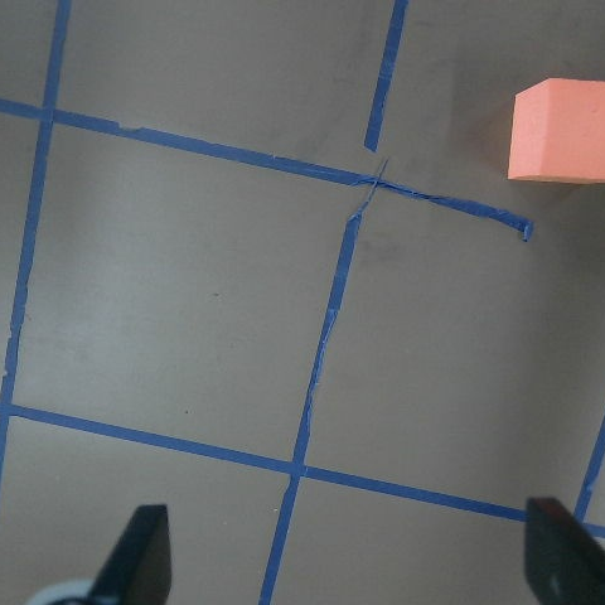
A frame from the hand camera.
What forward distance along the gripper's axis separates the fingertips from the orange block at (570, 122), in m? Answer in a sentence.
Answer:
The remaining forward travel before the fingers are even with the orange block at (570, 122) is 0.237 metres.
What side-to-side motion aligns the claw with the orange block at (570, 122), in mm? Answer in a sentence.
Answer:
The left-right offset of the orange block at (570, 122) with respect to the end effector is 161 millimetres right.
